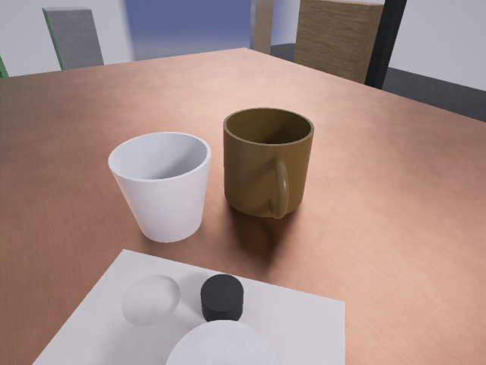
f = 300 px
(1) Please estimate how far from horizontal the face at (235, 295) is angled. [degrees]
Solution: around 0°
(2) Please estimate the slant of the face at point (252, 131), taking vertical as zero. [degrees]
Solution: around 0°
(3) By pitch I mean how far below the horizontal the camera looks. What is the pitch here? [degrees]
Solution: around 35°
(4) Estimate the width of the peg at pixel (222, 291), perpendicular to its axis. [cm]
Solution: around 2.9 cm
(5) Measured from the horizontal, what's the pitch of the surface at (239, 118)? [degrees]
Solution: around 90°
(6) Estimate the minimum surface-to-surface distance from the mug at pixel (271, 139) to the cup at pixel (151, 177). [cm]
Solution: around 2.1 cm
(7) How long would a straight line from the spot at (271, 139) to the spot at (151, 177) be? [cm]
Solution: around 14.1 cm
